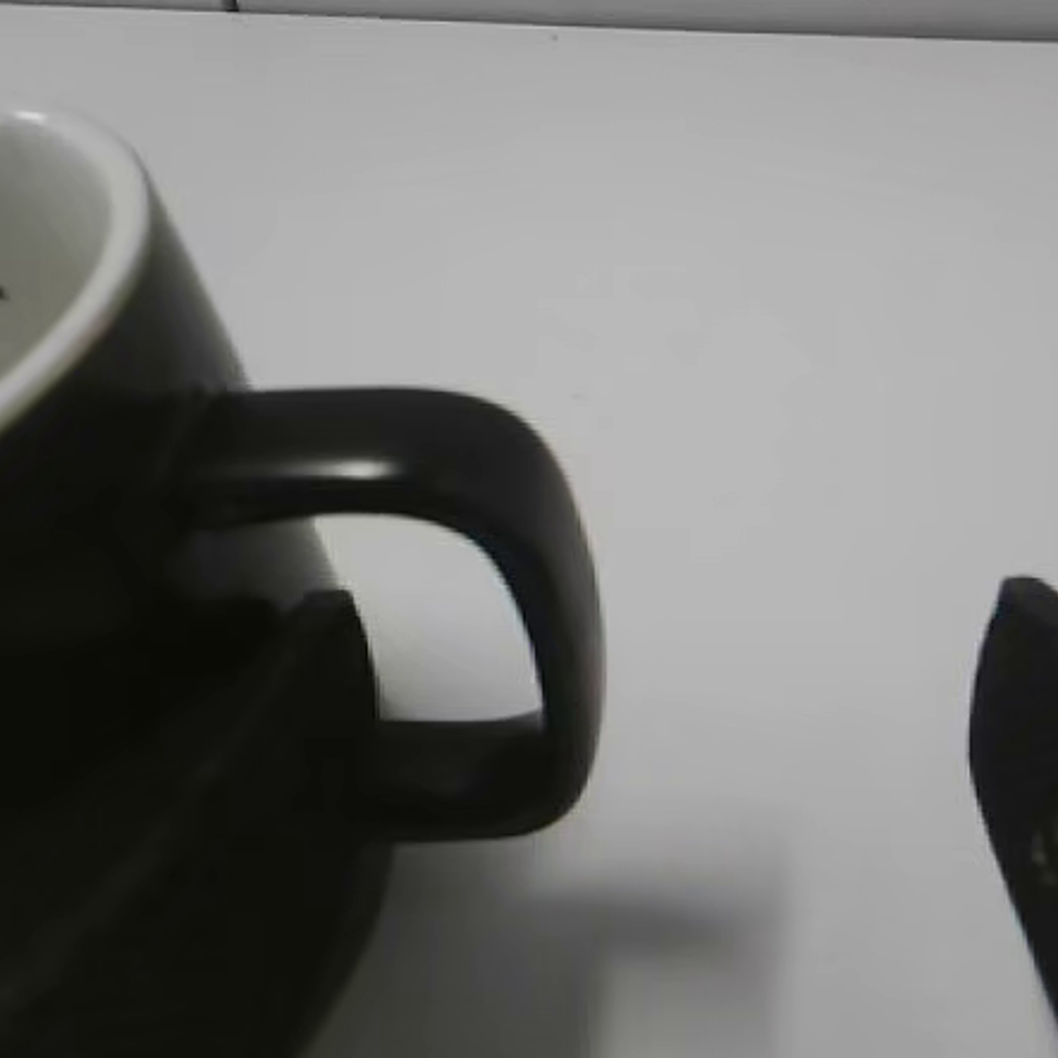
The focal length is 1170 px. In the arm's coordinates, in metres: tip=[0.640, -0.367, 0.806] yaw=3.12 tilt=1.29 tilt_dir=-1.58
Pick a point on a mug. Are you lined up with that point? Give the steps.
Mug: at (63, 462)
Spot straight below the gripper: (699, 884)
Offset right in the picture ~ -0.039 m
Offset up in the picture ~ -0.014 m, ignoring height (the point only appears above the landing spot because of the viewpoint)
Picture right, in the arm's axes = (cos(yaw), sin(yaw)) = (cos(3.12), sin(3.12)) = (-1.000, 0.022)
Picture up, in the arm's axes = (-sin(yaw), cos(yaw)) = (-0.022, -1.000)
Move = offset right * picture right + offset up * picture up = -0.039 * (-1.000, 0.022) + (-0.014) * (-0.022, -1.000) = (0.039, 0.013) m
Goal = tip + move = (0.640, -0.367) + (0.039, 0.013) = (0.679, -0.354) m
Distance to move = sqrt(0.039**2 + 0.013**2) = 0.041 m
Lined up (within 0.02 m)? 0.041 >= 0.02, so no
